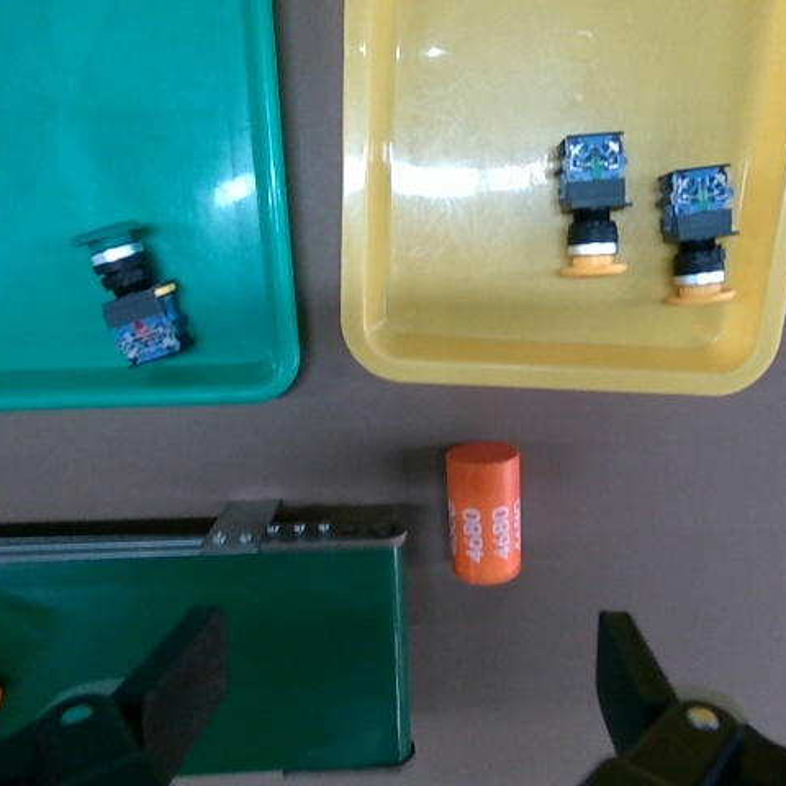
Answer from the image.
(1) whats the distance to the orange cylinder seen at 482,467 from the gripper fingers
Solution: About 0.218 m
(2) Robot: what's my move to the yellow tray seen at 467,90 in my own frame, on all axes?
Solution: 0.018 m to the right; 0.211 m up; 0.227 m forward
